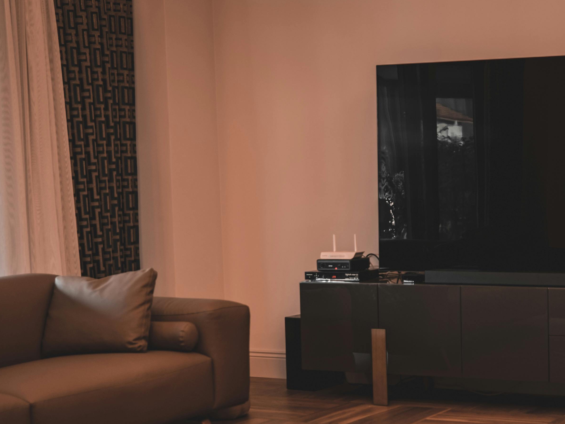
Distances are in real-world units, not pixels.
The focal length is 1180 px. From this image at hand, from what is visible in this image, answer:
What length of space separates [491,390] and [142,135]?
2253 millimetres

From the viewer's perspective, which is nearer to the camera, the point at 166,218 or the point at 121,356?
the point at 121,356

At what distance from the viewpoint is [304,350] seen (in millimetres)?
5888

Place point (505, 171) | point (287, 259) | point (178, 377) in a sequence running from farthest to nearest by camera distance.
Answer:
1. point (287, 259)
2. point (505, 171)
3. point (178, 377)

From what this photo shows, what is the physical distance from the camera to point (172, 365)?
461 cm

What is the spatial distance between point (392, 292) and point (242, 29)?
5.92ft

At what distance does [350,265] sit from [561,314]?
116 centimetres

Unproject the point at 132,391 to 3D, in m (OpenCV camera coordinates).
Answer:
(-0.55, 0.66, 4.38)

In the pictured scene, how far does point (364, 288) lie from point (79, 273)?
1.41 m

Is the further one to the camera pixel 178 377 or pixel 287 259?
pixel 287 259

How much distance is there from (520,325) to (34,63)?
2569 mm

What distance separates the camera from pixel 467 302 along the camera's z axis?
5364mm

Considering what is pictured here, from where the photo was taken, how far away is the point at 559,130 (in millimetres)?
5288

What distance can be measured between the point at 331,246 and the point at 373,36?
1.11 m

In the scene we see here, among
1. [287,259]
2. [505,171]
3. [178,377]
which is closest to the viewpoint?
[178,377]

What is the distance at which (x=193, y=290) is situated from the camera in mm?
6342

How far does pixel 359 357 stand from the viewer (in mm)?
5710

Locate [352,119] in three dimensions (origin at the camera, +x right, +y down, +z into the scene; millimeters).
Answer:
(366, -479, 6174)

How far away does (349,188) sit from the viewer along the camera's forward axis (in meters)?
6.19

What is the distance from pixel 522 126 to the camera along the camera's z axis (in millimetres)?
5388

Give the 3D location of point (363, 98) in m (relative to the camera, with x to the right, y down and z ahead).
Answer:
(0.42, -0.58, 6.14)

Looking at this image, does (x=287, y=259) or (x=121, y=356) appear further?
(x=287, y=259)

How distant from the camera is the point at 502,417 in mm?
5176
